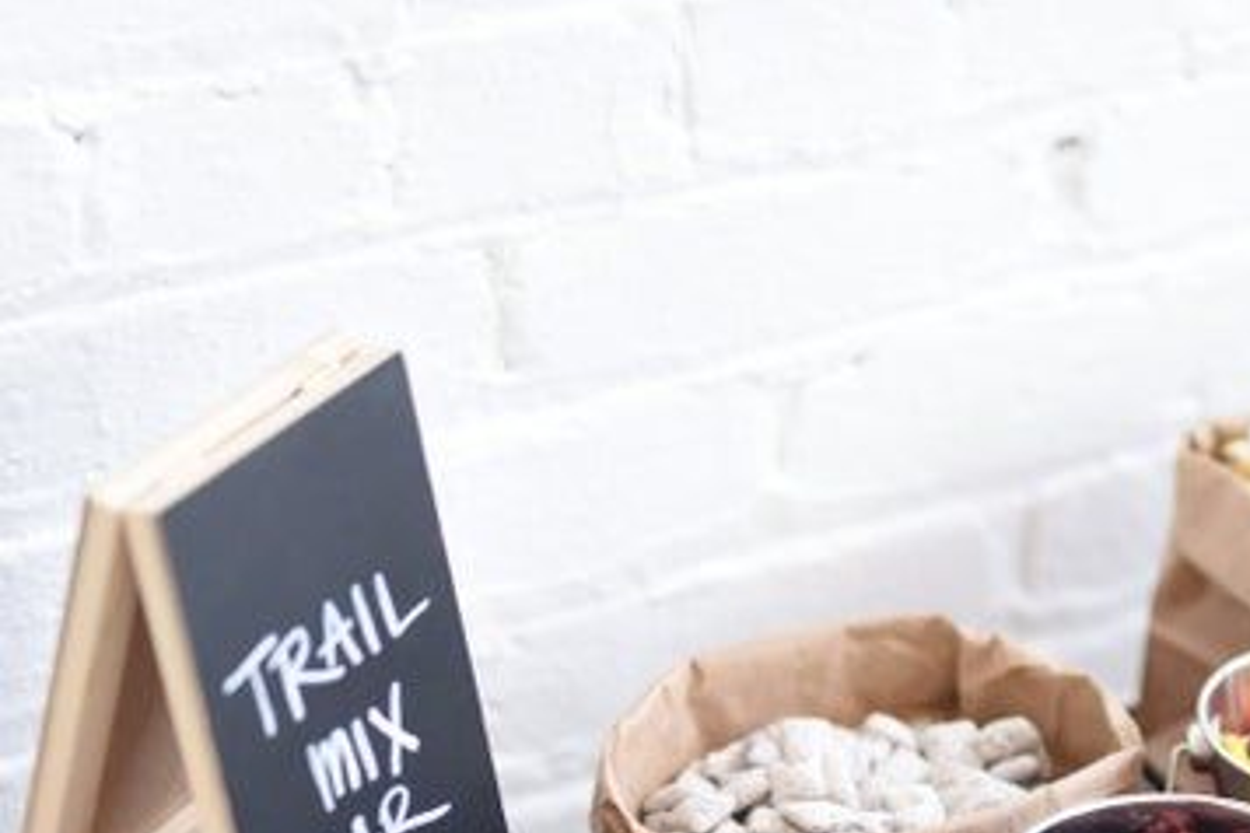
Estimate the camera's range to the brown paper bag at pixel (x=849, y=694).
1.47 m

